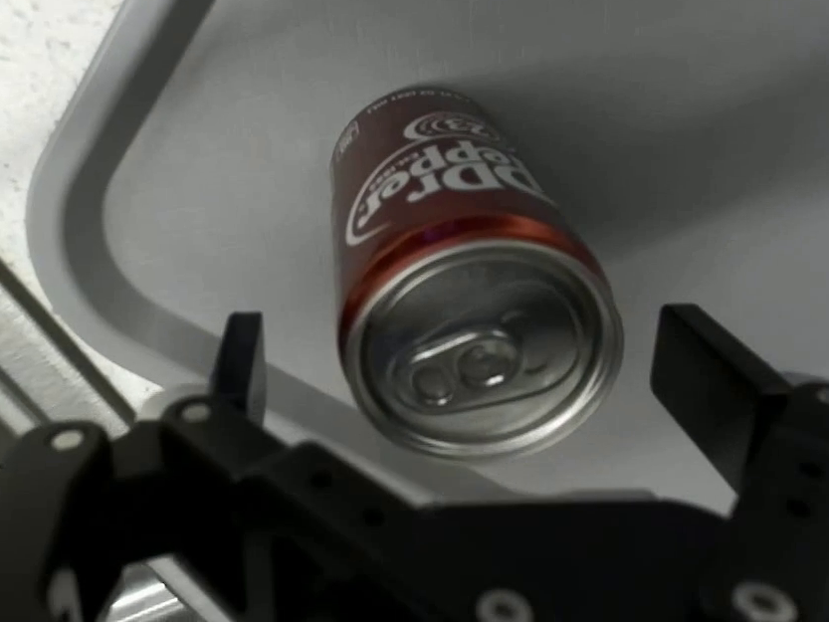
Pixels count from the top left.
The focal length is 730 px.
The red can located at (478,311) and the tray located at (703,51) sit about 5.4 inches from each other.
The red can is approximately 2.0 inches in width.
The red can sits 5.5 inches from the camera.
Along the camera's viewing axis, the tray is 8.6 inches out.
